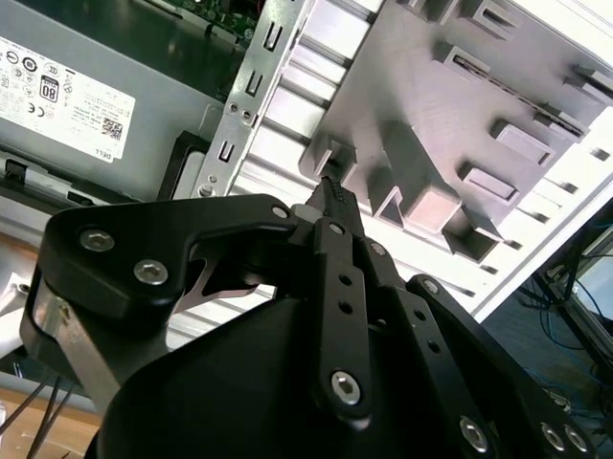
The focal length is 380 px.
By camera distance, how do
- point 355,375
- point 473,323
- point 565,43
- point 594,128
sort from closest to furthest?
1. point 355,375
2. point 473,323
3. point 565,43
4. point 594,128

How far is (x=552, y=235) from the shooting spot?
413 millimetres

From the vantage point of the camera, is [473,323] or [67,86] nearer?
[473,323]

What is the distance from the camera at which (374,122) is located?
348mm

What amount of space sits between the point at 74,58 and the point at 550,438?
234 millimetres

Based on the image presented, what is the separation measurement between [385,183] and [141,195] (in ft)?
0.73

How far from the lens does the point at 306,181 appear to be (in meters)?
0.39

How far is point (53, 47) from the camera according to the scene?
183 mm

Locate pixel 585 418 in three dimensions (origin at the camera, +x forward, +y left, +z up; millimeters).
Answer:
(1997, -1491, -1023)

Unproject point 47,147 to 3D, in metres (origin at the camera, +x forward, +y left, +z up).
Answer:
(0.210, 0.144, 0.044)

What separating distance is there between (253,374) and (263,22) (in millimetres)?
148

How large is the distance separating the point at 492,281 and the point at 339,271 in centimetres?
41.5

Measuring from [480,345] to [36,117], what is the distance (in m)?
0.23

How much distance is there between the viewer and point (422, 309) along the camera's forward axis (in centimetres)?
10.2

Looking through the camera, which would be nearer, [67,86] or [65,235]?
[65,235]

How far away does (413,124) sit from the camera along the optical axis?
13.68 inches

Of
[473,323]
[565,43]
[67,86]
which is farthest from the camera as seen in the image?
[565,43]

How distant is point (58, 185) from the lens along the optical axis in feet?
0.69

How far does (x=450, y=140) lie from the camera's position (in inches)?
13.87

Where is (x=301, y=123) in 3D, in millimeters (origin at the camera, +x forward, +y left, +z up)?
(358, 4, 97)

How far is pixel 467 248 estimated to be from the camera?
396mm

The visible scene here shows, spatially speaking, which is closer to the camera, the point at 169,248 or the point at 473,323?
the point at 169,248

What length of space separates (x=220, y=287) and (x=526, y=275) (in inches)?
17.20
